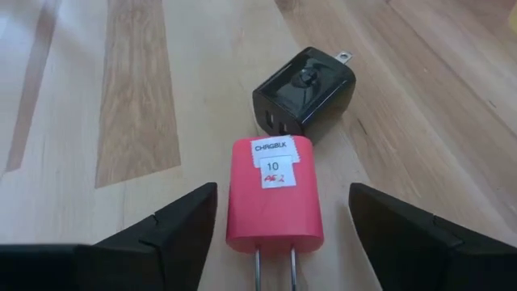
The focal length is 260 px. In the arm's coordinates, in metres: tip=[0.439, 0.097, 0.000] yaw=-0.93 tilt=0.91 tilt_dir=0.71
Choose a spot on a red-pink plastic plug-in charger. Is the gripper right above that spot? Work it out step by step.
Red-pink plastic plug-in charger: pixel (275, 194)
Where the gripper would land: (285, 191)
Offset right in the picture: about -0.004 m
Offset up in the picture: about -0.008 m
Picture right, in the arm's axes = (cos(yaw), sin(yaw)) = (cos(-0.93), sin(-0.93)) = (0.598, -0.802)
Picture up, in the arm's axes = (-sin(yaw), cos(yaw)) = (0.802, 0.598)
Move = offset right * picture right + offset up * picture up = -0.004 * (0.598, -0.802) + (-0.008) * (0.802, 0.598) = (-0.009, -0.002) m
Target = tip + move = (0.439, 0.097) + (-0.009, -0.002) = (0.430, 0.095) m
Length of the move = sqrt((-0.009)^2 + (-0.002)^2) = 0.009 m
Lined up (within 0.02 m)? 0.009 < 0.02, so yes
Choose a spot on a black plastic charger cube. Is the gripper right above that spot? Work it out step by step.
Black plastic charger cube: pixel (305, 95)
Where the gripper would land: (285, 191)
Offset right in the picture: about 0.010 m
Offset up in the picture: about 0.037 m
Picture right, in the arm's axes = (cos(yaw), sin(yaw)) = (cos(-0.93), sin(-0.93)) = (0.598, -0.802)
Picture up, in the arm's axes = (-sin(yaw), cos(yaw)) = (0.802, 0.598)
Move = offset right * picture right + offset up * picture up = 0.010 * (0.598, -0.802) + 0.037 * (0.802, 0.598) = (0.036, 0.014) m
Target = tip + move = (0.439, 0.097) + (0.036, 0.014) = (0.475, 0.111) m
Length of the move = sqrt(0.036^2 + 0.014^2) = 0.039 m
Lined up (within 0.02 m)? 0.039 >= 0.02, so no
